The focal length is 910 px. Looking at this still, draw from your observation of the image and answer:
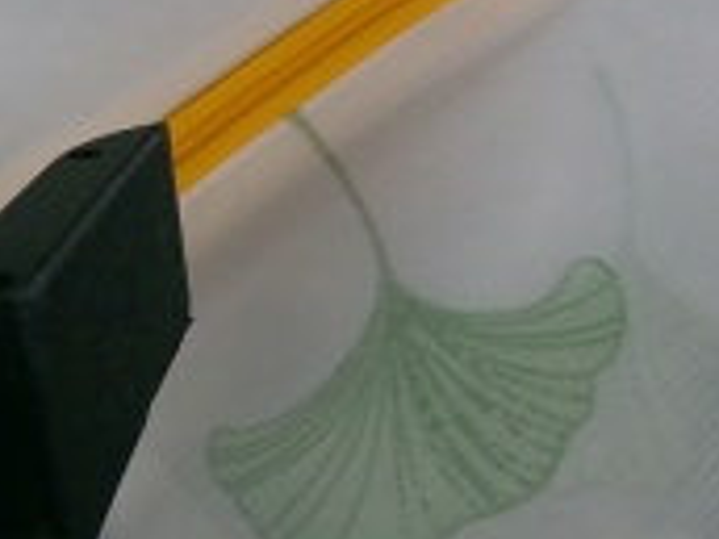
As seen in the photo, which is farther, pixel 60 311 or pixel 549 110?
pixel 549 110

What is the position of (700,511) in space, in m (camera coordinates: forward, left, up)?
(0.110, -0.042, -0.030)

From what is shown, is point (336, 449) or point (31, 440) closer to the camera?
point (31, 440)

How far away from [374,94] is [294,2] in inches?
0.87

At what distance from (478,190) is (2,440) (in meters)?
0.074

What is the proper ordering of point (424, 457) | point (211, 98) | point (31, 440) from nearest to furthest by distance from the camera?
1. point (31, 440)
2. point (424, 457)
3. point (211, 98)

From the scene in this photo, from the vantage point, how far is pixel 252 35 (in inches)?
5.64

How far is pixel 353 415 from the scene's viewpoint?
0.121 metres

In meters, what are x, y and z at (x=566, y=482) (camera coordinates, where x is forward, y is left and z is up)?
(0.114, -0.026, -0.027)

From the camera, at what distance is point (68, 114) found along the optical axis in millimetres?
144

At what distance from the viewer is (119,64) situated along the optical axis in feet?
0.479

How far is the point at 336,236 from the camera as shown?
13.0cm

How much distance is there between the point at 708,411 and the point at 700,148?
0.122 feet

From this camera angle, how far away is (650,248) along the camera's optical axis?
0.401ft

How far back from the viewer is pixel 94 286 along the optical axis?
84 millimetres

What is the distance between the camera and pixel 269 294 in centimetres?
12.8

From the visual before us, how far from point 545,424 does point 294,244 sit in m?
0.043

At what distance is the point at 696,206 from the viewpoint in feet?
0.404

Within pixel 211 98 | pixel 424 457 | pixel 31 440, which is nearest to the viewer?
pixel 31 440

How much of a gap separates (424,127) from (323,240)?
23 millimetres

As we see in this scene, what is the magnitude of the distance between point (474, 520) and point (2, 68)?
4.04 inches

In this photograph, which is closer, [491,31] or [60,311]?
[60,311]

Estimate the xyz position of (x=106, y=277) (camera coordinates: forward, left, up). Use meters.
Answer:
(0.087, 0.023, -0.001)
